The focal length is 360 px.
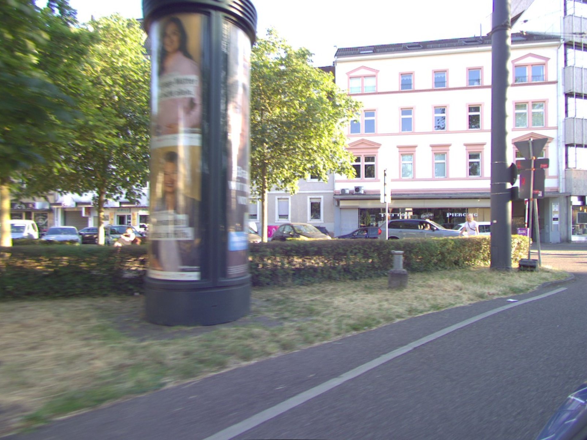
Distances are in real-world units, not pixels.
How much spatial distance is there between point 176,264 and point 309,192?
91.3 feet

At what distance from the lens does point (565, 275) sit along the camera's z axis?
8.99 metres

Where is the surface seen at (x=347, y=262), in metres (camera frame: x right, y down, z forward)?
(1.20, 0.91, 8.16)

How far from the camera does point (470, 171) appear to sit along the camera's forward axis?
3319 cm

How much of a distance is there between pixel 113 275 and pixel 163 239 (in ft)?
7.59

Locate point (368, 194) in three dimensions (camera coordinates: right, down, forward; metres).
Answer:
(6.13, -2.00, 29.97)

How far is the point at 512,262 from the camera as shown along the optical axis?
11335mm

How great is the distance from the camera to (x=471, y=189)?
29975 mm

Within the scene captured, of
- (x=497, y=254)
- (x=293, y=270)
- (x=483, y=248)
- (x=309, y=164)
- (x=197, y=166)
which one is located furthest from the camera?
(x=309, y=164)

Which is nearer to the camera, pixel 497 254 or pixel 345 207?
pixel 497 254

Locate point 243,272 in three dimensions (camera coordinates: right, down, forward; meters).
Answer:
(-1.02, 1.03, 7.38)

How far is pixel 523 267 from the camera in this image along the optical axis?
957 centimetres

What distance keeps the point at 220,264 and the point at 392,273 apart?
380 centimetres

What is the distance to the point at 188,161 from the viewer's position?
15.5 feet

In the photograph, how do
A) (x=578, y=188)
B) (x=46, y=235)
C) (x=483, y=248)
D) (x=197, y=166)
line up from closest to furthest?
1. (x=197, y=166)
2. (x=483, y=248)
3. (x=46, y=235)
4. (x=578, y=188)

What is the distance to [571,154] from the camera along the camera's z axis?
113 ft

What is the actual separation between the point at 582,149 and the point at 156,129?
40045 mm

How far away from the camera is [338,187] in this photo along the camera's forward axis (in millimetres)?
31821

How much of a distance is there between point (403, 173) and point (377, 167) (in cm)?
220

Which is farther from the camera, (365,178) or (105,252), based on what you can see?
(365,178)

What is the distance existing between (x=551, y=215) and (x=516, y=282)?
26.2m

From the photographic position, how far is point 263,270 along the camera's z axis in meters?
7.49
